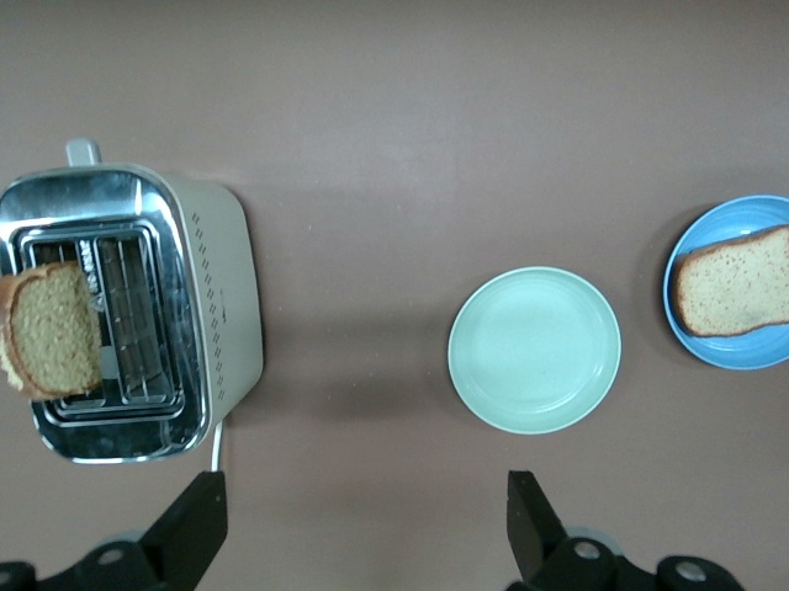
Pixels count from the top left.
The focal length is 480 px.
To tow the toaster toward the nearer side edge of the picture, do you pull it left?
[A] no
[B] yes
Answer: [B] yes
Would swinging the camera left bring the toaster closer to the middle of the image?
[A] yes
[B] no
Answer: [A] yes
